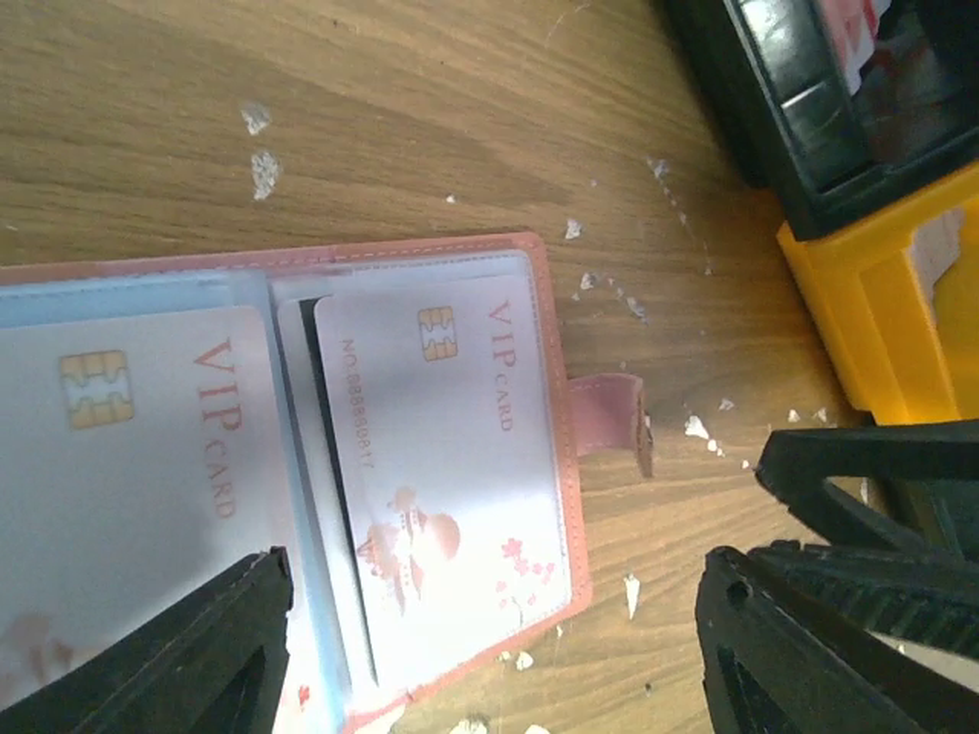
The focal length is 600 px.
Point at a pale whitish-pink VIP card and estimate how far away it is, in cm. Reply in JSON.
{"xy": [433, 366], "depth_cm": 13.2}
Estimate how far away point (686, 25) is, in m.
0.18
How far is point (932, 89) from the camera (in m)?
0.20
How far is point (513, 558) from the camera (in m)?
0.15
